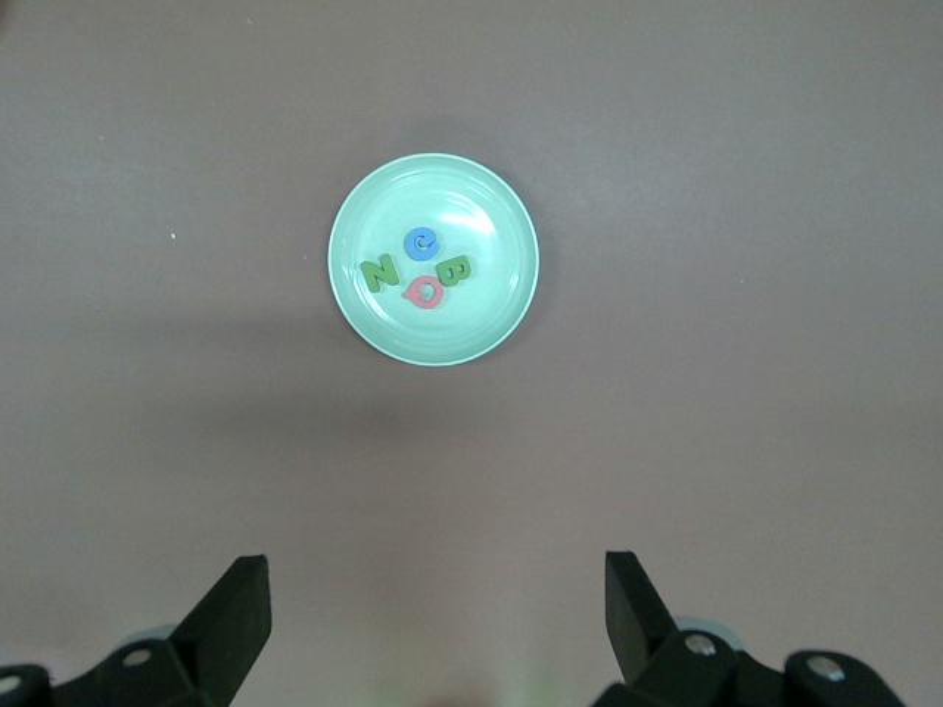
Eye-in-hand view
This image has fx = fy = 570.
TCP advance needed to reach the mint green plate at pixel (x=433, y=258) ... 406 millimeters
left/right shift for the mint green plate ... Left 25 millimeters
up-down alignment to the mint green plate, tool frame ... Up 108 millimeters
